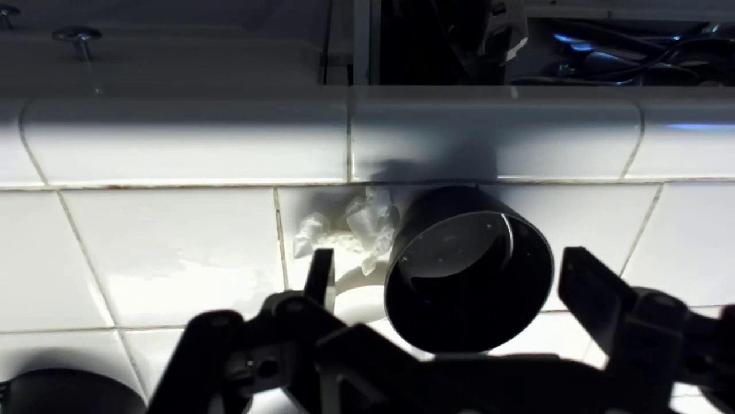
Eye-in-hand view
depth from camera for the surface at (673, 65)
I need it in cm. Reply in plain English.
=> Relative to the camera, the surface at (673, 65) sits at a depth of 36.0 centimeters.
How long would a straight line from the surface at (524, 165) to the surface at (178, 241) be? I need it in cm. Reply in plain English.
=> The straight-line distance between the surface at (524, 165) and the surface at (178, 241) is 19.9 centimeters.
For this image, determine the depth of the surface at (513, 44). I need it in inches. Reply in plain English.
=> The z-distance from the camera to the surface at (513, 44) is 12.7 inches.
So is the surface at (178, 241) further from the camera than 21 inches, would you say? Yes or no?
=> no
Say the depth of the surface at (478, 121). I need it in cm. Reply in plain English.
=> Seen from the camera, the surface at (478, 121) lies at a depth of 21.8 centimeters.
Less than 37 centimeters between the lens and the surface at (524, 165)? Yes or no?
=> yes
